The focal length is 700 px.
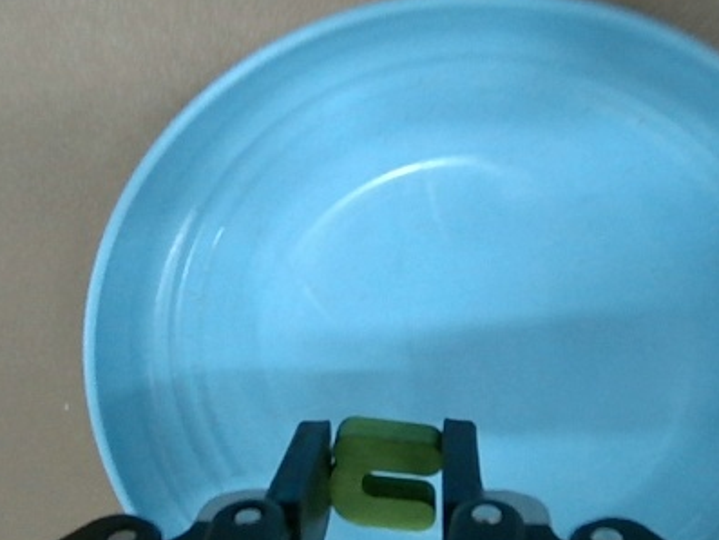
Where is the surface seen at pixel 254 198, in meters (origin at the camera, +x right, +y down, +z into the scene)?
(-0.027, -0.019, 0.187)

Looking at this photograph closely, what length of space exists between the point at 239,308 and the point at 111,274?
35 mm

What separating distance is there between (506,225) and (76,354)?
5.23 inches

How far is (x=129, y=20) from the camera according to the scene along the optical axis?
0.184 meters

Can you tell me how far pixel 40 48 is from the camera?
19.0 centimetres

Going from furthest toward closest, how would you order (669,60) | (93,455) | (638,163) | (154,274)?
1. (93,455)
2. (154,274)
3. (638,163)
4. (669,60)

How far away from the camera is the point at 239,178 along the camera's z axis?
0.183 meters

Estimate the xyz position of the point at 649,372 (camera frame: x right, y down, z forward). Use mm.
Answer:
(79, 28, 187)

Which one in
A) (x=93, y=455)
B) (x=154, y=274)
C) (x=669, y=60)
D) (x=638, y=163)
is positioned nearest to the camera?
(x=669, y=60)

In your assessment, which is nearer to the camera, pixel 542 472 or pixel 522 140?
pixel 522 140

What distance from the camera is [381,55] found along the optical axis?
0.162m

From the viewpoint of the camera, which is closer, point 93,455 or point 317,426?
point 317,426

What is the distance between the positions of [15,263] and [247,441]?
0.277 ft

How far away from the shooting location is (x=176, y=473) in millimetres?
208

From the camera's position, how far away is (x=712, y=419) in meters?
0.187

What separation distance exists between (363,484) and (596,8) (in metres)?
0.114

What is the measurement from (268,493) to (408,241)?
7.7 cm

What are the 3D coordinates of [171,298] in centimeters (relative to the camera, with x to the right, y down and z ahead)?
(-5.0, 0.7, 19.5)

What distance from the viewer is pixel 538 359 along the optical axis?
0.628ft

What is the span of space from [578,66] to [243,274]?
0.103 meters

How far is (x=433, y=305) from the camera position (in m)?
0.191

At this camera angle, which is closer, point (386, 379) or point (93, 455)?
point (386, 379)

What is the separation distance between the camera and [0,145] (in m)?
0.201
